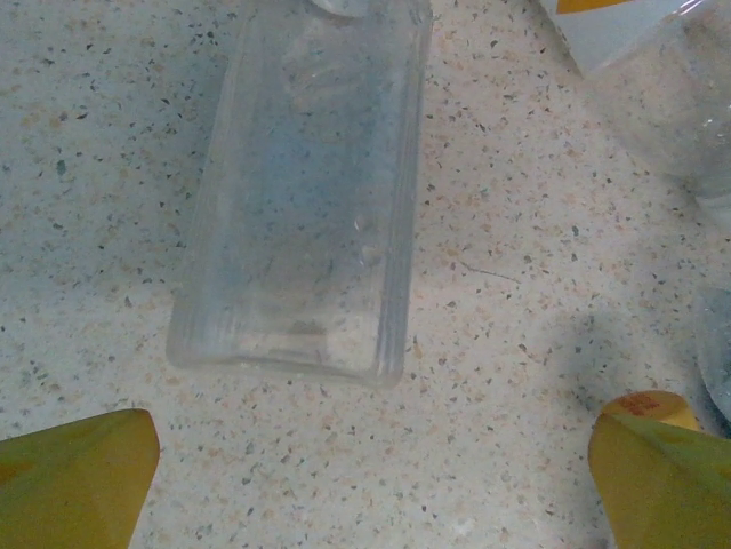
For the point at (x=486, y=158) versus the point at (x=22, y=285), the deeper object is the point at (x=486, y=158).
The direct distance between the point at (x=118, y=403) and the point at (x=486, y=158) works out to 176 mm.
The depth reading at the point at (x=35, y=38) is 169 mm.
